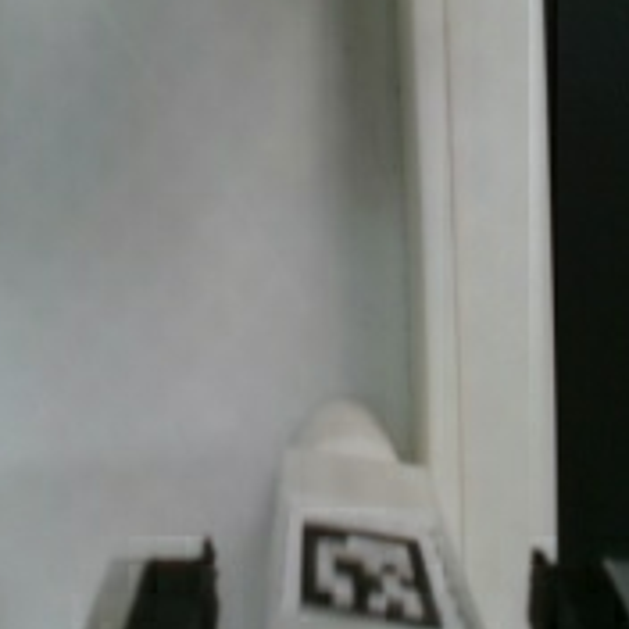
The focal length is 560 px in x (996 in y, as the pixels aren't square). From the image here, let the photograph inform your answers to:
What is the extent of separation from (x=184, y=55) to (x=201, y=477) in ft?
0.205

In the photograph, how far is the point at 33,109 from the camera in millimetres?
148

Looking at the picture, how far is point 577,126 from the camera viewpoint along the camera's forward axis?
0.478 ft

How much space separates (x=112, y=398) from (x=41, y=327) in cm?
2.1

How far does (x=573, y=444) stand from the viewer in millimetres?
151

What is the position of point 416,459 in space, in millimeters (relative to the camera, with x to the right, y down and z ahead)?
(26, 21, 144)

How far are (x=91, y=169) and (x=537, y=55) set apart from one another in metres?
0.110

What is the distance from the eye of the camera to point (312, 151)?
0.147 meters

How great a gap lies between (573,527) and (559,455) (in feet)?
0.039

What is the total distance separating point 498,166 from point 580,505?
66 mm

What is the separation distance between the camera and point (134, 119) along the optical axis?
148 mm

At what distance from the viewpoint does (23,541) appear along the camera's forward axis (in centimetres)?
15.5

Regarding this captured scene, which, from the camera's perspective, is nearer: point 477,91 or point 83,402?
point 477,91

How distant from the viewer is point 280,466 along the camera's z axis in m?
0.152

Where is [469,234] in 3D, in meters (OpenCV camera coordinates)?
(0.034, -0.010, 0.121)

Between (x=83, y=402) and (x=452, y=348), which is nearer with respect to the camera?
(x=452, y=348)

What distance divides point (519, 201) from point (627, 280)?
0.049 metres

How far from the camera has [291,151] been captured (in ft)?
0.482

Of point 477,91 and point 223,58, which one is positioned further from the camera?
point 223,58

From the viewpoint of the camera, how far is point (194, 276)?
0.491ft

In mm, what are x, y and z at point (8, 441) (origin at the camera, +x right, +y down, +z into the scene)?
(-81, 19, 153)
